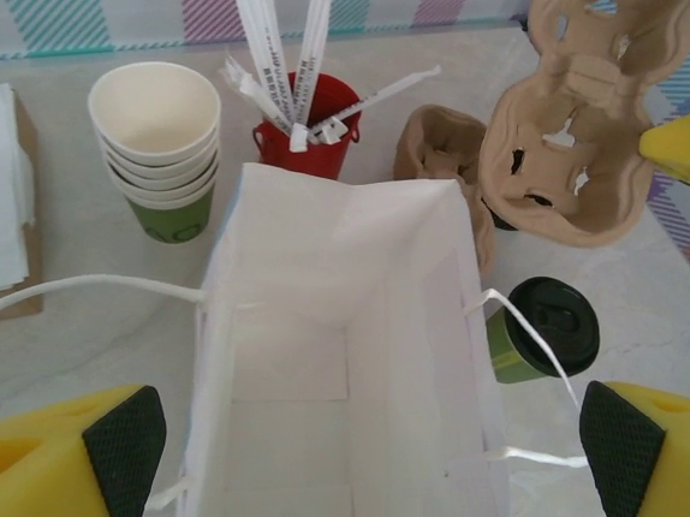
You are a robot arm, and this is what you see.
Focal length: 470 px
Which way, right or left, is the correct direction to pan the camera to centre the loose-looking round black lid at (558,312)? Right.
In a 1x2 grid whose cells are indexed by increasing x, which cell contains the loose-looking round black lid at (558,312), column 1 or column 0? Column 1.
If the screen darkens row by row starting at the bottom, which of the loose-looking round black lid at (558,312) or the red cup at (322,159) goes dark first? The loose-looking round black lid.
